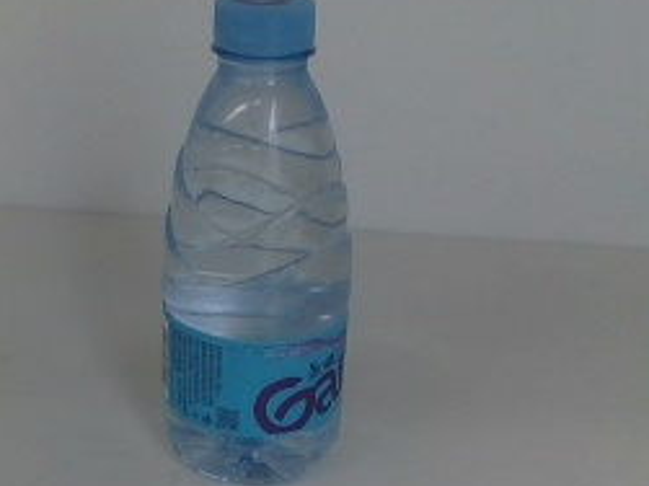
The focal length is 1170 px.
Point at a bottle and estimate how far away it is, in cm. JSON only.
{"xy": [257, 283], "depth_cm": 38.2}
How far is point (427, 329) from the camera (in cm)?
53.7
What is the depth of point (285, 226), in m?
0.376
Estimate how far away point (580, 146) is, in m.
0.600
